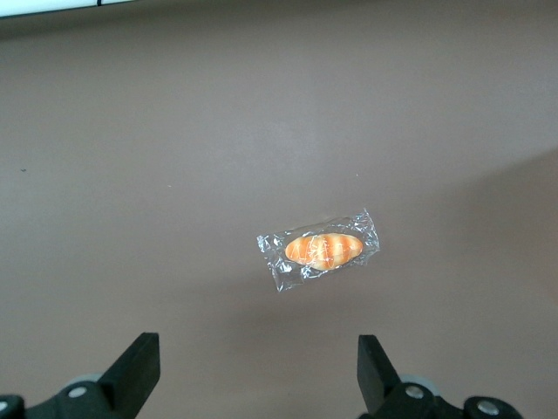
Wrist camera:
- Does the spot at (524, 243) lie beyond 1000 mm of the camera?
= no
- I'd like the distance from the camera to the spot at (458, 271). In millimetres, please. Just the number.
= 617
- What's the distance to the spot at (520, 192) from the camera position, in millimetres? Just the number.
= 605
